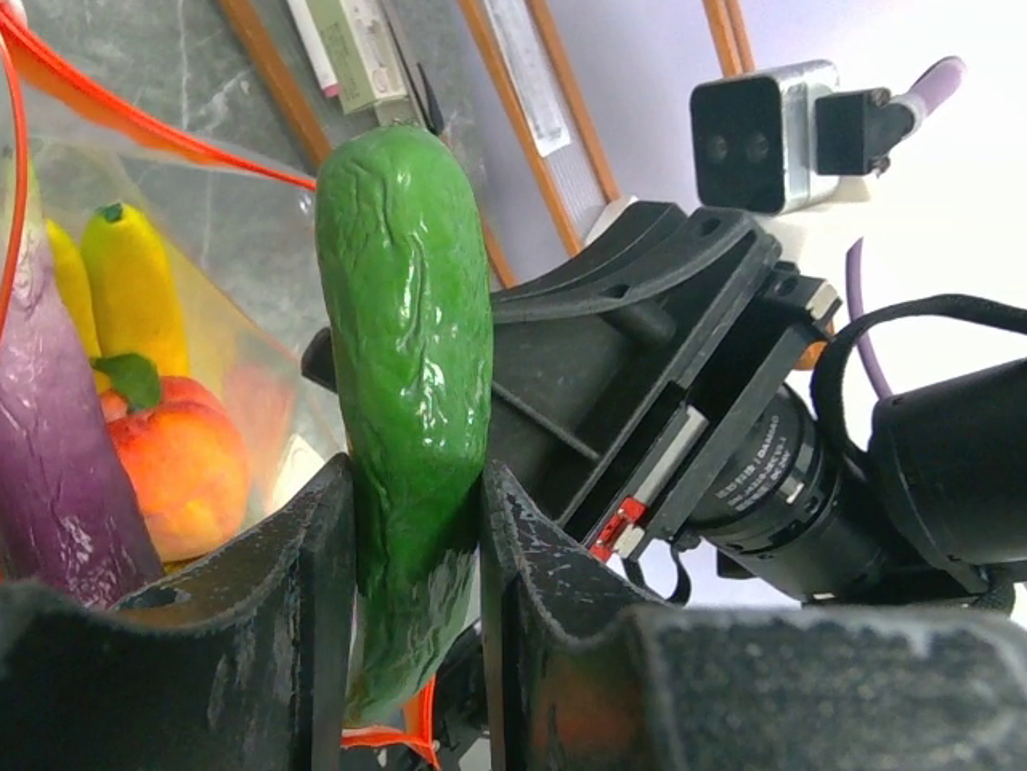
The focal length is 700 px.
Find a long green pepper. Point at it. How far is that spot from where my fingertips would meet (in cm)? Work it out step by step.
Where the fingertips would meet: at (422, 471), depth ≈ 14.9 cm
Long green pepper: at (401, 368), depth ≈ 11.8 cm
Ahead = object depth − fingertip depth = 11.8 − 14.9 = -3.1 cm
Right of the fingertips ≈ -0.2 cm
Down from the fingertips ≈ -2.1 cm
Total distance = √(ahead² + right² + down²) = √((-3.1)² + (-0.2)² + (-2.1)²) = 3.7 cm
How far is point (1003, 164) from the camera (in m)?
0.576
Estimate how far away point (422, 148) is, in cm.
11.5
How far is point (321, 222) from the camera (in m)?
0.117
